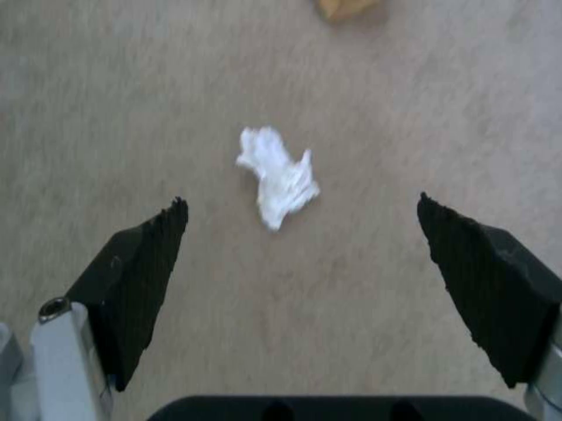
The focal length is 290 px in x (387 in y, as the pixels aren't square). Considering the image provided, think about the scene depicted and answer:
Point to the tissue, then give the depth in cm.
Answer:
(278, 175), 35.7 cm

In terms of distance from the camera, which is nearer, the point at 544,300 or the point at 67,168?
the point at 544,300

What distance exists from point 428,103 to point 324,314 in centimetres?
30.4

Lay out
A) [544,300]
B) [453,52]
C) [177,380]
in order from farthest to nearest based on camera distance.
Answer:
1. [453,52]
2. [177,380]
3. [544,300]

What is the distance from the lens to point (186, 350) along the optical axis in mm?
304

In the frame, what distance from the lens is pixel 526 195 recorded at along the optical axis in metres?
0.426

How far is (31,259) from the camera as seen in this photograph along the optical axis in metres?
0.304

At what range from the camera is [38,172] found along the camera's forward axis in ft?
1.076

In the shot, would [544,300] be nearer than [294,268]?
Yes

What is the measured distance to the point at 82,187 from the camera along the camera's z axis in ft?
1.086

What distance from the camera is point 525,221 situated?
413 mm

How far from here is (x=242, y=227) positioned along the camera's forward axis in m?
0.348

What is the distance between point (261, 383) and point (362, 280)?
5.96 inches

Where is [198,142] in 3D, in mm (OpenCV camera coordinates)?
(-108, -65, 368)

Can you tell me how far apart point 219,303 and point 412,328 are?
0.235m

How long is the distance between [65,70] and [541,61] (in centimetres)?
76.2

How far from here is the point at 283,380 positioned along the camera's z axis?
311 mm

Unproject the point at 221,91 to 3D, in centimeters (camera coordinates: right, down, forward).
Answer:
(-8.4, -12.3, 39.3)
